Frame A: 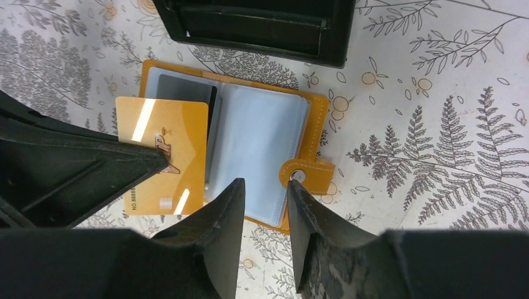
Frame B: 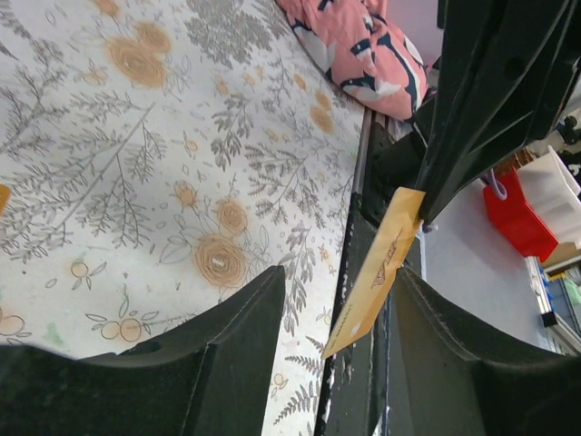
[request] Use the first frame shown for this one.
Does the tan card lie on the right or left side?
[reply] left
